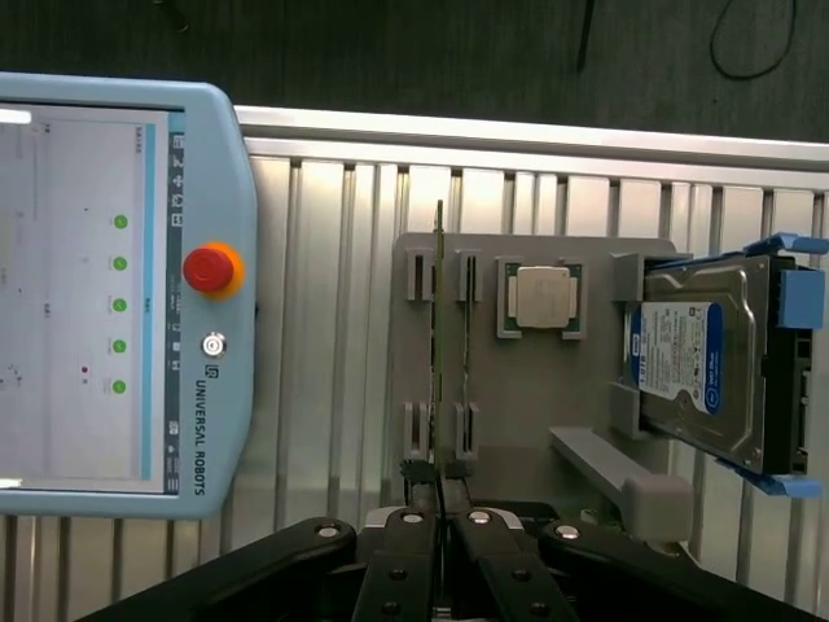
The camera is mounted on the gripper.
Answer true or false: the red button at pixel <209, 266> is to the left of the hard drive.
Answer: true
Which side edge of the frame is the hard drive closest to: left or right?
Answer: right
